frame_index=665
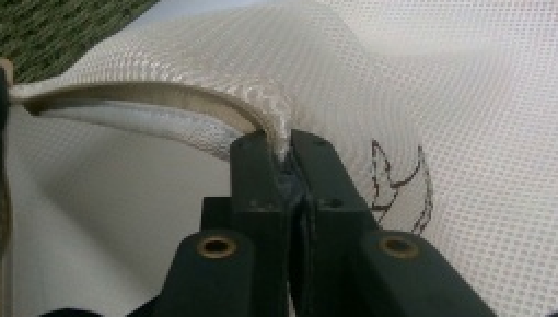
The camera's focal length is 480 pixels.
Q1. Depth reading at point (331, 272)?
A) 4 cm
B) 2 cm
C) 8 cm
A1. C) 8 cm

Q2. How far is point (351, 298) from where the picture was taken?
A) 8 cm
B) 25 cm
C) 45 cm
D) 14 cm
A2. A) 8 cm

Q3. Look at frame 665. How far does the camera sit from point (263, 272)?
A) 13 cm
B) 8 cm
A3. B) 8 cm

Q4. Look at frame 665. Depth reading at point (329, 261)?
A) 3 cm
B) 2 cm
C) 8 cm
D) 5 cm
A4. C) 8 cm

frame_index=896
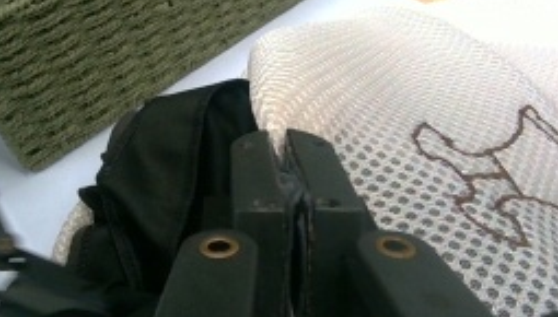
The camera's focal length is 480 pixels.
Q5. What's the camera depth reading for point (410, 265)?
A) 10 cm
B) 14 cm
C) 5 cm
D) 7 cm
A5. D) 7 cm

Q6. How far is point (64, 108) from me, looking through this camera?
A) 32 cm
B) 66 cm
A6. A) 32 cm

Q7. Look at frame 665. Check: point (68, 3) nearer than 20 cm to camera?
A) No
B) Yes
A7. A) No

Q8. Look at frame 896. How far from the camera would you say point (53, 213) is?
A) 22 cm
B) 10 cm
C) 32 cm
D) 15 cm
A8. C) 32 cm

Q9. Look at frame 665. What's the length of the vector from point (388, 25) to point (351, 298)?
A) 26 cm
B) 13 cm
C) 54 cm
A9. A) 26 cm

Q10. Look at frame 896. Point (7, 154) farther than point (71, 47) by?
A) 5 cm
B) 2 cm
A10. A) 5 cm

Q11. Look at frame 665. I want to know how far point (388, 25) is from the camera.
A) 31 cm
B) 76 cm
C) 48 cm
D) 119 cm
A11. A) 31 cm

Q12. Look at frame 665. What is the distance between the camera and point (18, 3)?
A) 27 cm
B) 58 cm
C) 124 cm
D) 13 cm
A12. A) 27 cm

